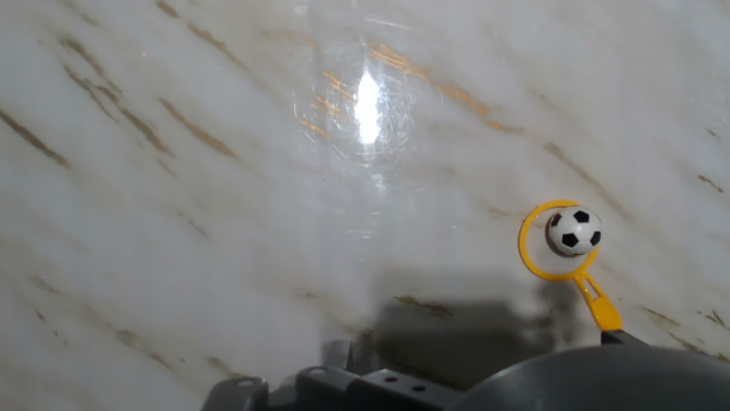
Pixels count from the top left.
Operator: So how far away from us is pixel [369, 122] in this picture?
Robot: about 42.6 centimetres
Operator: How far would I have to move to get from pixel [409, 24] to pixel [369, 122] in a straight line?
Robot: about 7.8 centimetres
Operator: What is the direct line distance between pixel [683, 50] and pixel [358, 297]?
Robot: about 30.2 centimetres
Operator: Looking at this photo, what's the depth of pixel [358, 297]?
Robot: about 42.9 centimetres
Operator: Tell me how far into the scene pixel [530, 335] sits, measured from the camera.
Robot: about 42.7 centimetres
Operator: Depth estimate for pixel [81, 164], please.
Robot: about 43.0 centimetres
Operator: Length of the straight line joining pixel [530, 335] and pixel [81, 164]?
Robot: about 35.7 centimetres
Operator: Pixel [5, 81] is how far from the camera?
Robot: about 42.9 centimetres
